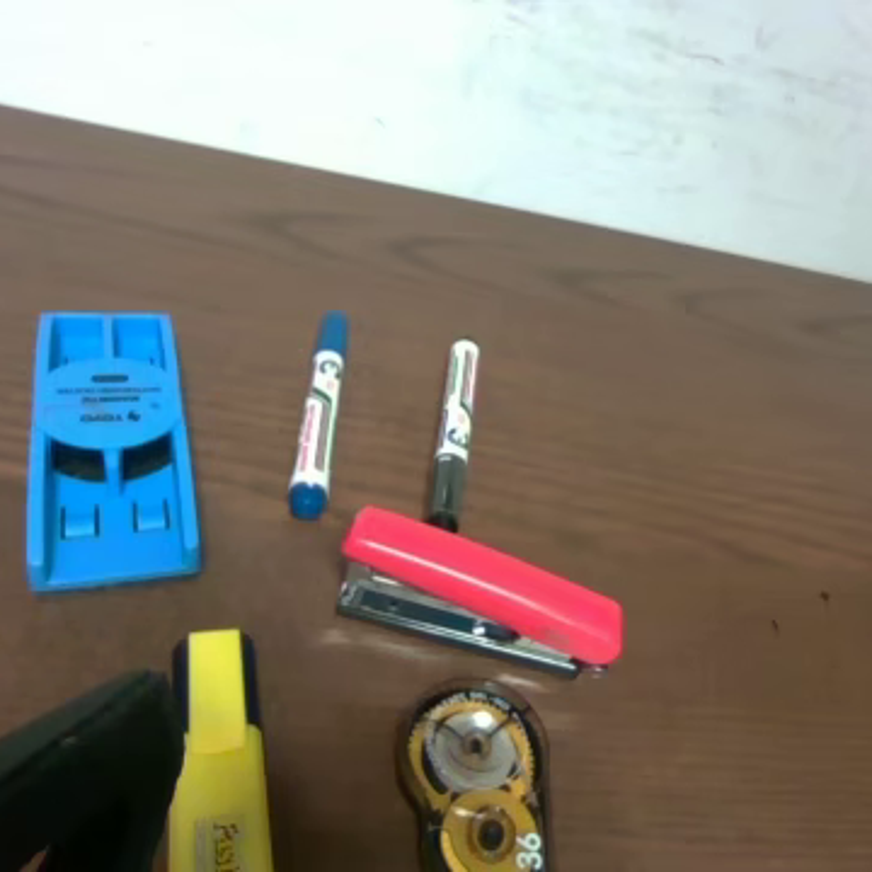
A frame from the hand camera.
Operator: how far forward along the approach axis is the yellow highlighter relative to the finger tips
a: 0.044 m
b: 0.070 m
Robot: b: 0.070 m
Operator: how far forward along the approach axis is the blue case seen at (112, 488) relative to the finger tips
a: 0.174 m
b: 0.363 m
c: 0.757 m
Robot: a: 0.174 m
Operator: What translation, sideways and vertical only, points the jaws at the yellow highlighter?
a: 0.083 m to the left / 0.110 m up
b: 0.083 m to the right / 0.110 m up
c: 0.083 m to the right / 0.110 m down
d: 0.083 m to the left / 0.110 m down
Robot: d: 0.083 m to the left / 0.110 m down
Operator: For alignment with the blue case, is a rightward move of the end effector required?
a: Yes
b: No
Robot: b: No
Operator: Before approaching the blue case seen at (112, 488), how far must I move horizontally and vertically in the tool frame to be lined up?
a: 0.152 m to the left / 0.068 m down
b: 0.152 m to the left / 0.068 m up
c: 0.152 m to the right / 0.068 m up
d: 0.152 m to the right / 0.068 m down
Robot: a: 0.152 m to the left / 0.068 m down
